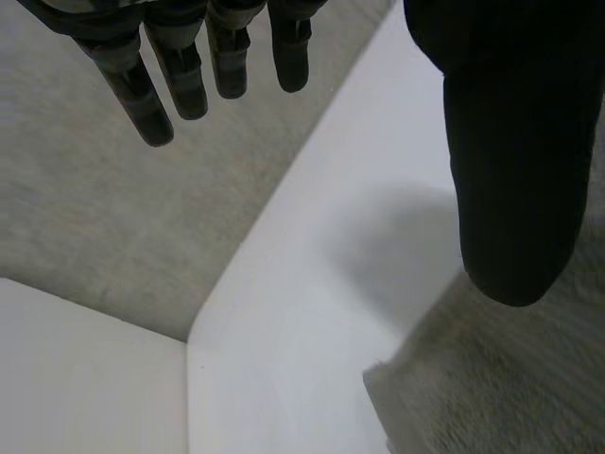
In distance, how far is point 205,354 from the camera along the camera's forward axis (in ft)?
1.596

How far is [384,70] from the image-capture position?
0.467m

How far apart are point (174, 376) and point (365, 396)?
33.0 centimetres

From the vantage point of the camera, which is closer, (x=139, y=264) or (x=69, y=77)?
(x=69, y=77)

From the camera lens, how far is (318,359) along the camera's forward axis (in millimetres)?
314

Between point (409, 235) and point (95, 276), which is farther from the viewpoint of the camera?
point (95, 276)

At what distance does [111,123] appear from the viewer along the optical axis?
46.9 cm

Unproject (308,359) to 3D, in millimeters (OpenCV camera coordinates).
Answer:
(5, 113, 323)

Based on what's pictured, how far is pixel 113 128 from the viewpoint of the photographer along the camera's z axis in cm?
47.2

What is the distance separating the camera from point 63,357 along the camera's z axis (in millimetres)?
422

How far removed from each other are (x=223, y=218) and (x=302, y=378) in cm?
30.1

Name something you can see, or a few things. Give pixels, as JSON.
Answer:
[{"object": "towel", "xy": [492, 377]}]

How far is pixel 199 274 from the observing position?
0.569 meters

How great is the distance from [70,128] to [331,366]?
16.67 inches

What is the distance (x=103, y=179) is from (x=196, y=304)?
8.93 inches

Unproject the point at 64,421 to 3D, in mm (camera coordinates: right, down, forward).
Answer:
(-232, 186, 357)

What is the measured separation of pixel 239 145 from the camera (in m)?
0.525

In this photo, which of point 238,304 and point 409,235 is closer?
point 409,235
